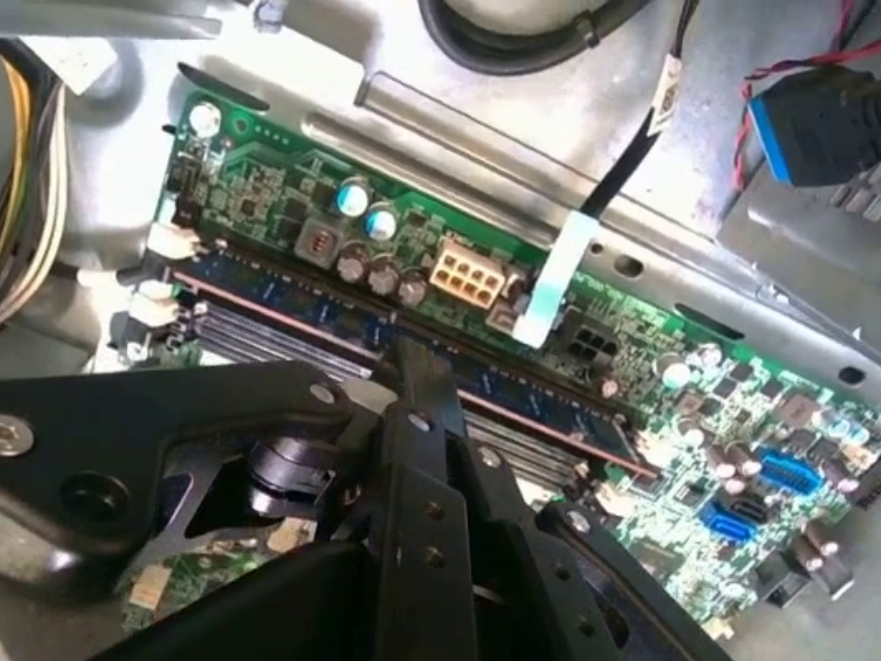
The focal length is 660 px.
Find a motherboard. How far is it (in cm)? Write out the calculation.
Location: (719, 461)
Edge pixels: (160, 206), (834, 533)
Span in the image = √((834 - 160)² + (533 - 206)²) = 749 px
Physical span ≈ 23.9 cm
Distance = focal length × physical span / span in the image = 660 × 23.9 / 749 = 21.1 cm
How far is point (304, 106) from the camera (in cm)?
17.6
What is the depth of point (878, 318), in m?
0.123
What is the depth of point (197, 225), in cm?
17.7
